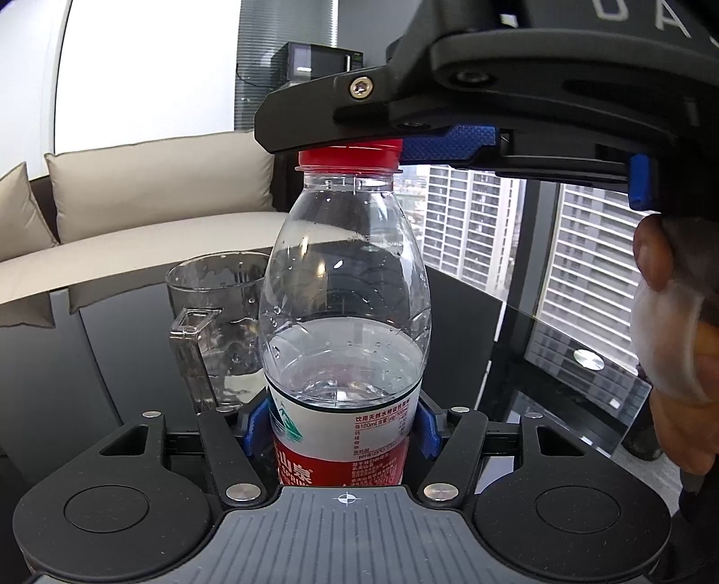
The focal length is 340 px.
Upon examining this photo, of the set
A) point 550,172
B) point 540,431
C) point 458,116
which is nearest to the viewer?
point 458,116

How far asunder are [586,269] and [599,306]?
0.538 ft

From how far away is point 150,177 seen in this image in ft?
3.65

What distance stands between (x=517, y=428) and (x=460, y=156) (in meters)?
0.10

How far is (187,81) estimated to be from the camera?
4.090 ft

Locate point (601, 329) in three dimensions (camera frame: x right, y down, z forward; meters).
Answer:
(1.084, 0.045, 1.114)

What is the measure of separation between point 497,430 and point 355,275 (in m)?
0.06

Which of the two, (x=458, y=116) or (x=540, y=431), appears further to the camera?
(x=540, y=431)

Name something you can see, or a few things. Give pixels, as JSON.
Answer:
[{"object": "black glass table", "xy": [89, 360]}, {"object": "clear plastic mug", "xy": [211, 324]}, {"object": "clear plastic water bottle", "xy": [344, 314]}]

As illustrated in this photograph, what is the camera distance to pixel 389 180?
3.81 inches

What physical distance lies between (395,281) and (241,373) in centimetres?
15.2

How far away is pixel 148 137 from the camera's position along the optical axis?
1.29 m

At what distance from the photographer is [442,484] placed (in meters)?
0.07

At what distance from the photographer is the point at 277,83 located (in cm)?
170.0

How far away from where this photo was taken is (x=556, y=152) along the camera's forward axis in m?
0.10

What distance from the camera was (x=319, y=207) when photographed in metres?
0.09

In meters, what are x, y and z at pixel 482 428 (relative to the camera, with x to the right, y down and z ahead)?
(0.039, 0.030, 0.086)

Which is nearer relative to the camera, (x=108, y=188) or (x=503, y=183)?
(x=108, y=188)
